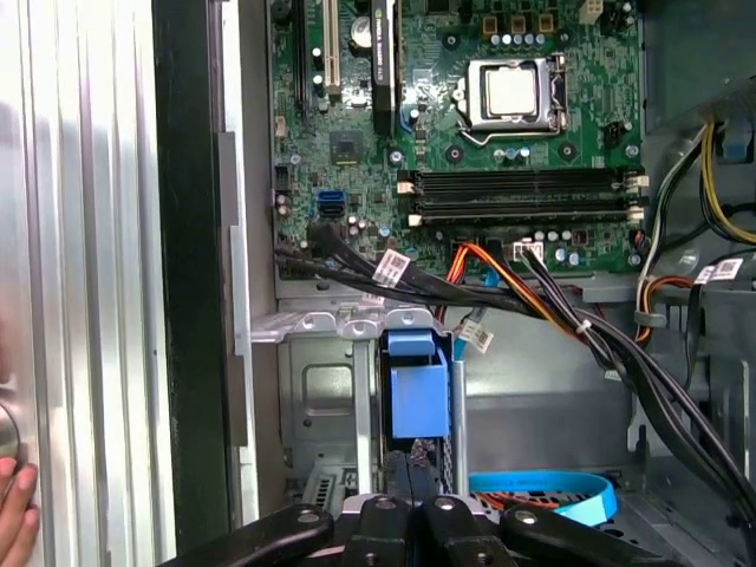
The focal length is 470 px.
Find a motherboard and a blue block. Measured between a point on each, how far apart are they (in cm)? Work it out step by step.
Motherboard: pixel (440, 124), depth ≈ 30.8 cm
Blue block: pixel (418, 386), depth ≈ 17.2 cm
Difference in the image plane ≈ 14.7 cm
Depth difference = 30.8 − 17.2 = 13.6 cm
Total distance = √(difference in the image plane² + depth difference²) = √(14.7² + 13.6²) = 20.0 cm
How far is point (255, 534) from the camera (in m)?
0.099
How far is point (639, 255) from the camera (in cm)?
31.0
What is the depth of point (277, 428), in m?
0.310
